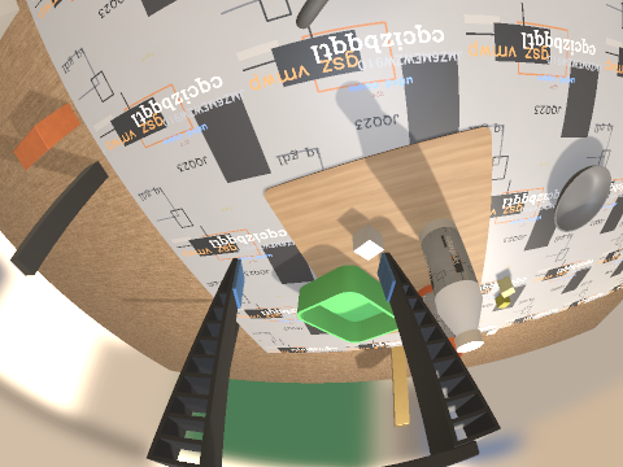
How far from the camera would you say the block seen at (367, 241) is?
About 329 millimeters.
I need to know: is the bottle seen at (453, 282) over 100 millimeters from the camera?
Yes.
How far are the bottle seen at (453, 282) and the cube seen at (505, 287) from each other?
About 251 millimeters.
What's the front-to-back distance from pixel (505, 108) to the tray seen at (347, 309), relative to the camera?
About 276 millimeters.
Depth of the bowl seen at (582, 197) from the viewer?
About 276 millimeters.
